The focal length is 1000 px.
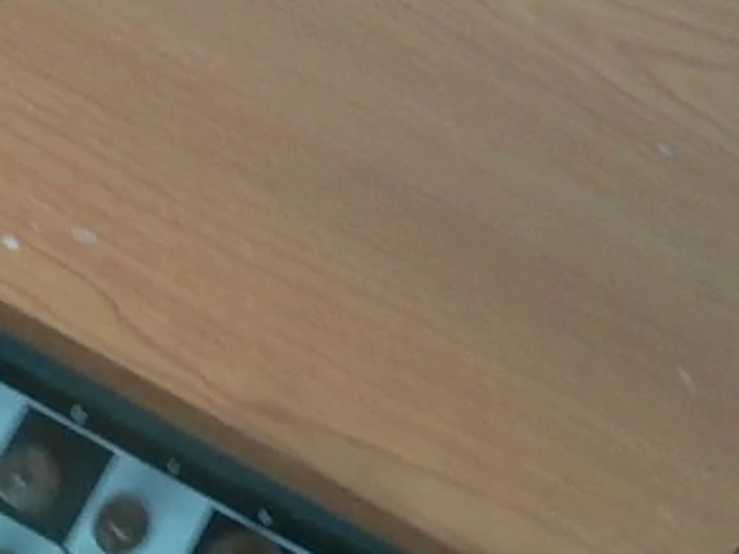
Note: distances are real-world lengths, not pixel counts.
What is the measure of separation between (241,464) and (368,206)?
0.103 m

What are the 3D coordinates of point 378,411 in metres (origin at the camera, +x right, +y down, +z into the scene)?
(0.002, 0.044, 0.331)

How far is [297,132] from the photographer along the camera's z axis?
35.2 centimetres

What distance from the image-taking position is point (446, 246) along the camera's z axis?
353 millimetres

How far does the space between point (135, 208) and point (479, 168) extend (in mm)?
124

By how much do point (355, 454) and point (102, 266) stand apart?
10.3cm

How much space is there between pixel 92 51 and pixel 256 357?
12.4 centimetres

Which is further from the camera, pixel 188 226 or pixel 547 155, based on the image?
pixel 547 155

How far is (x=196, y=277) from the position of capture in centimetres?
32.9

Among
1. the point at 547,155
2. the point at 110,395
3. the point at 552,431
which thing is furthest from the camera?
the point at 547,155

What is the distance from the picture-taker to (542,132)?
1.230 ft

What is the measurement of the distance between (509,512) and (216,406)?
10.1cm

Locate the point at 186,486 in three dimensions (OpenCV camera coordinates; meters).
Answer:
(-0.055, 0.063, 0.293)

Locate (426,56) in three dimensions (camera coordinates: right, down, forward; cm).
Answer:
(2.0, -8.1, 37.2)

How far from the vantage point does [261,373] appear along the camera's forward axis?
0.325 meters

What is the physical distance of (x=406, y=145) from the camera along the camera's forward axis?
0.360 metres

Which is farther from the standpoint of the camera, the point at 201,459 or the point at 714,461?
the point at 714,461

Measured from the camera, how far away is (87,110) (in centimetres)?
33.6

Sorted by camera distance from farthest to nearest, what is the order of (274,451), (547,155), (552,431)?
(547,155), (552,431), (274,451)

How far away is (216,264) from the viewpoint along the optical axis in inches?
13.06

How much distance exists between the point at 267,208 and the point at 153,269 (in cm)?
4.5

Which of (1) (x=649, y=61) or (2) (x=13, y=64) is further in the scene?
(1) (x=649, y=61)

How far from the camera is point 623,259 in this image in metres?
0.369
